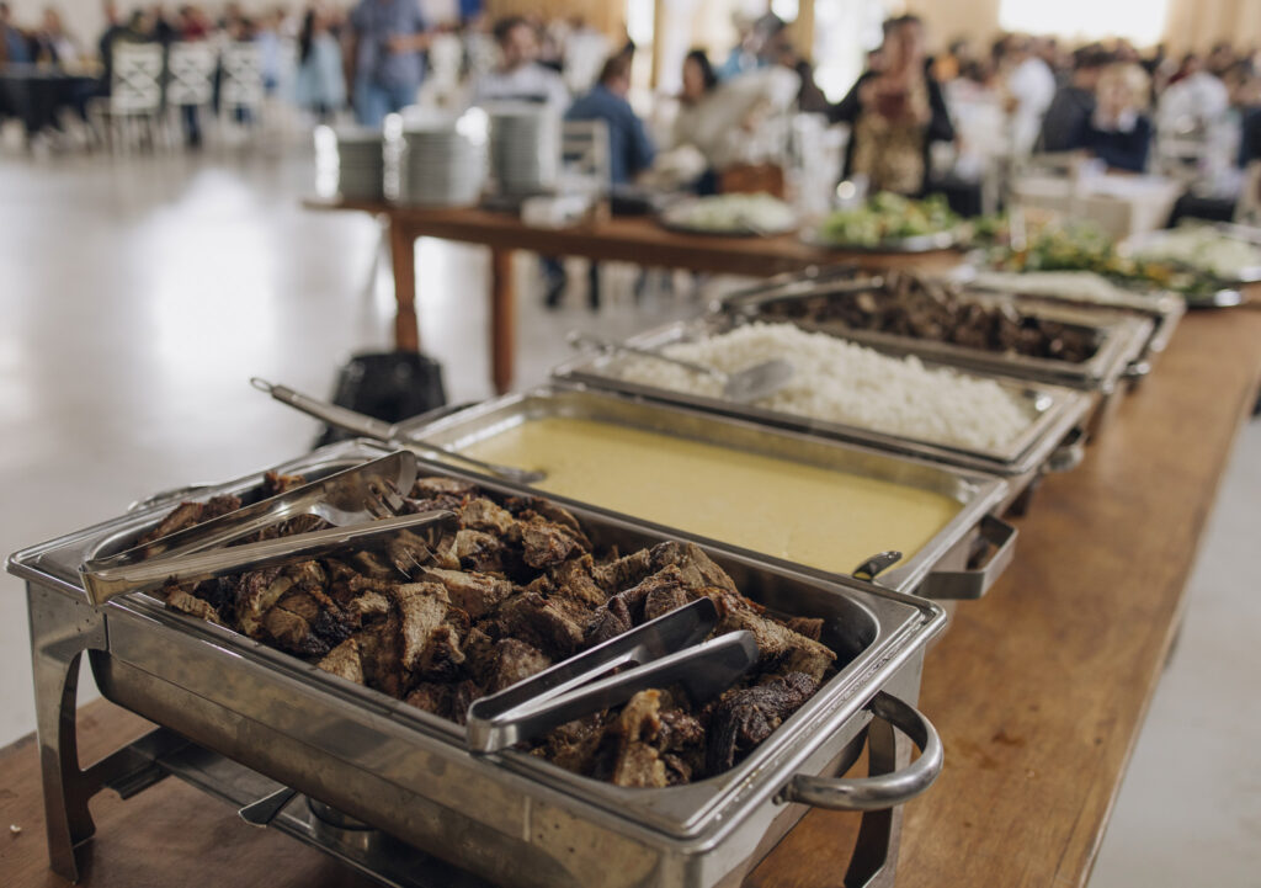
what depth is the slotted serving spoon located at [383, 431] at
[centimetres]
Somewhere near 135.4 centimetres.

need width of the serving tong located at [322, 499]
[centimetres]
4.5 centimetres or so.

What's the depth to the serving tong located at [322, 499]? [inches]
About 44.4 inches from the camera.

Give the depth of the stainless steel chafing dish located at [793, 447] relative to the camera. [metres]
Somewhere near 1.488 metres.

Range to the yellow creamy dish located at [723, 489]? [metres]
It's about 1.422 metres away.

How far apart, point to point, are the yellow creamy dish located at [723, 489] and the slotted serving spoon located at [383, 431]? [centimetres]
Somewhere around 30.5 centimetres.

